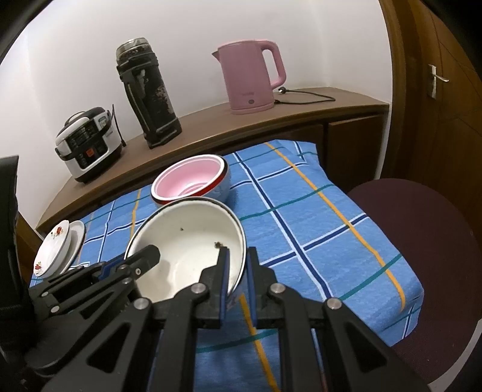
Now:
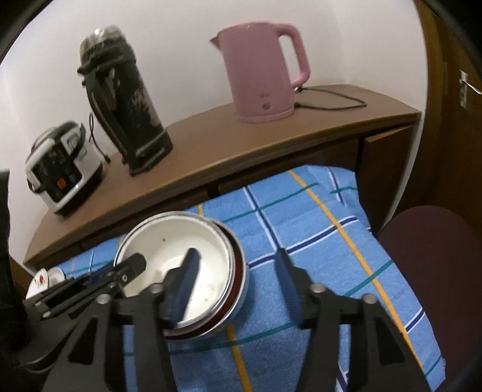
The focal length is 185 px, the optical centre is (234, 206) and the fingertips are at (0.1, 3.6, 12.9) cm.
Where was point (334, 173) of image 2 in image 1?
[298, 144]
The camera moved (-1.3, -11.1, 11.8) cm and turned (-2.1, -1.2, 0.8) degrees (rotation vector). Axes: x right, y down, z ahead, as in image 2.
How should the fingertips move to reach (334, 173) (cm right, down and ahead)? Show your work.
Same point in image 1: (298, 144)
Lens distortion: too large to triangulate
Estimated depth ≈ 28.9 cm
Right of the camera ≈ 17.6 cm
Down from the camera ≈ -5.8 cm
From the fingertips = (right, down, depth) - fingertips = (17.6, -5.8, 28.9) - (0.1, 3.6, 12.9) = (17.5, -9.4, 16.0) cm
Would closing now pinch that exact spot? no
